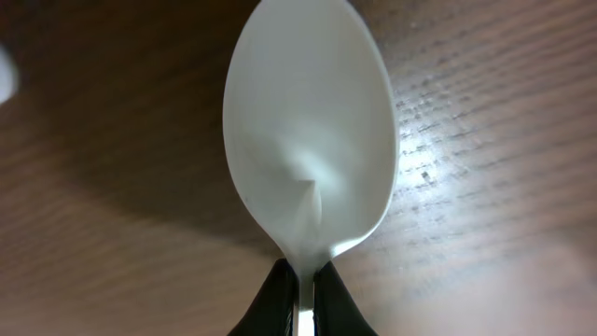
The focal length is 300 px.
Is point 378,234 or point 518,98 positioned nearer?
point 518,98

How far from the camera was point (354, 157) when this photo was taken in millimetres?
78

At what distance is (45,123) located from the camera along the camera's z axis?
0.242 ft

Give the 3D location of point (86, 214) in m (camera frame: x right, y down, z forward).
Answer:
(-0.064, 0.014, 0.090)

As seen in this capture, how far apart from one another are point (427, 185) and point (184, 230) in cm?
7.5

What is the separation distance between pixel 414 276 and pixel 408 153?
5.4 cm

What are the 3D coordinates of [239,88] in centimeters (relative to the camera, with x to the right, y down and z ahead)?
(-1.4, -1.8, 6.9)

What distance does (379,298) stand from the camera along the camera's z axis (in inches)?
4.60

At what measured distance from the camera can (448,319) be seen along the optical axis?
4.99 inches

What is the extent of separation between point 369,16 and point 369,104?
0.019 m

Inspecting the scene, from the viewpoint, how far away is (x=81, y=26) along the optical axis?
62mm

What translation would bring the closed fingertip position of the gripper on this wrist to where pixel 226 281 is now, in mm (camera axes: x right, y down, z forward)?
(-26, 7, 13)

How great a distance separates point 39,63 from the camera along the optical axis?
0.066m

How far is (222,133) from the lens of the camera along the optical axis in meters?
0.077

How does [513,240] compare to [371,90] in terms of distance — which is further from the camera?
[513,240]

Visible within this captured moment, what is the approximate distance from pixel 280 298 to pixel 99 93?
0.063 m

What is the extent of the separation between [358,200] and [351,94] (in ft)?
0.099

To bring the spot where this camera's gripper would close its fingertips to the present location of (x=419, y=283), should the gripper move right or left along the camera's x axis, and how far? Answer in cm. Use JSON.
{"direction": "right", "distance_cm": 4.5}

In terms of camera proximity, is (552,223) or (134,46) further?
(552,223)

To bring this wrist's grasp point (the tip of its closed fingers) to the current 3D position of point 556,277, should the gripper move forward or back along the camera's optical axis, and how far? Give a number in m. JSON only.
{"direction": "forward", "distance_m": 0.018}

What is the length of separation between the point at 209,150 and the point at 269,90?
0.92 inches

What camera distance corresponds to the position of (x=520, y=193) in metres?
0.090

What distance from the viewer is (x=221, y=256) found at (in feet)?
0.333

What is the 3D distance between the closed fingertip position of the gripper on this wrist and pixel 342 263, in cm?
1.9

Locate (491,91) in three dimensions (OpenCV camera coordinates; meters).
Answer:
(0.046, -0.018, 0.072)
